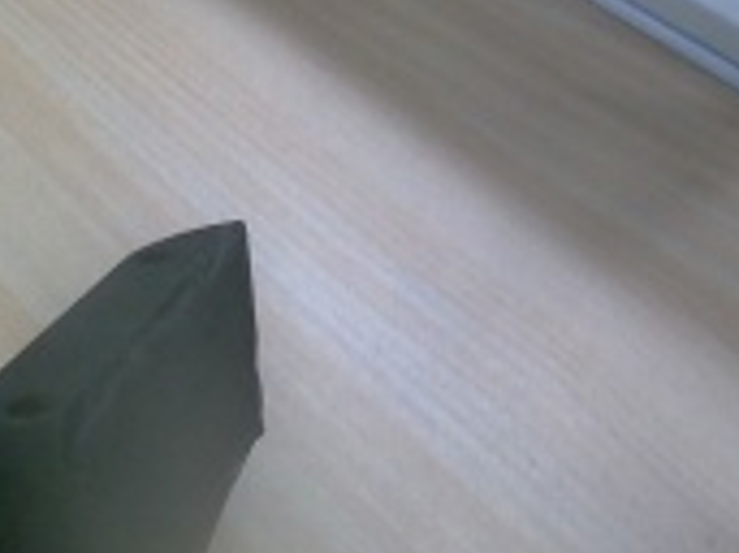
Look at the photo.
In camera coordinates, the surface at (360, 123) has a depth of 18.6 cm.
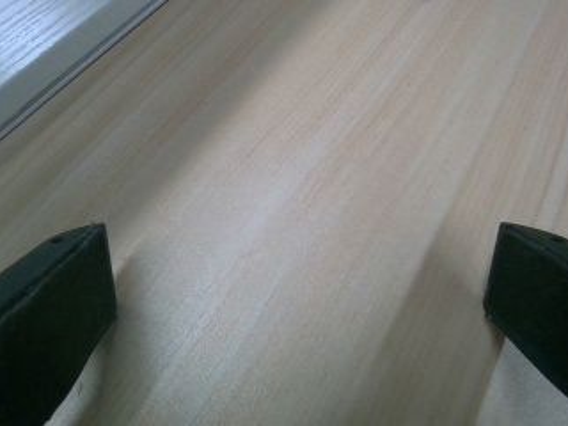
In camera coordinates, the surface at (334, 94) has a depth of 13.0 cm.
